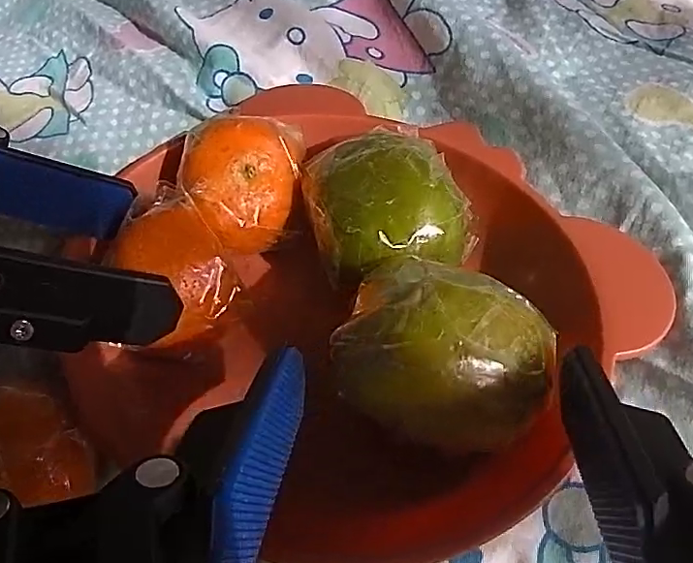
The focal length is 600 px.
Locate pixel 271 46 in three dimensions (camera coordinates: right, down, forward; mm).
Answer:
(-31, -92, 221)

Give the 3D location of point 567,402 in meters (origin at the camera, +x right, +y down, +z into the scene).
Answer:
(0.041, 0.024, 0.105)

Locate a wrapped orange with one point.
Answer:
(176, 271)

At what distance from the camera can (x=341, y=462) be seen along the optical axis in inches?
5.64

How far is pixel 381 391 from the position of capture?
0.124 m

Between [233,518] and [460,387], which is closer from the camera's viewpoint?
[233,518]

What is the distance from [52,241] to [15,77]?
0.125 m

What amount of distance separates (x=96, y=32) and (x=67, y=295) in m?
0.193

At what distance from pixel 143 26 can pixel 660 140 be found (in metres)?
0.226

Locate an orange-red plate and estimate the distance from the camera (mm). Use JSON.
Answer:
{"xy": [613, 291], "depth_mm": 140}

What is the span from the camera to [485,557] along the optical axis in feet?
0.399

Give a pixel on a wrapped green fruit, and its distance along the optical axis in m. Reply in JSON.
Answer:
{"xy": [448, 349], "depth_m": 0.118}

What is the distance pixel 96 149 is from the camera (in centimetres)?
20.9

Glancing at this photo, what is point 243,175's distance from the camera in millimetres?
168

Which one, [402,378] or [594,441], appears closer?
[594,441]

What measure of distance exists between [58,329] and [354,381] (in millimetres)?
64

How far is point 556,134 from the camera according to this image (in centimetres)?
17.8

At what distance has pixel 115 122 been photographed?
0.218 m

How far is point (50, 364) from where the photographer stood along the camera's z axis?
15.8 centimetres

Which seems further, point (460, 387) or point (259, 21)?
point (259, 21)
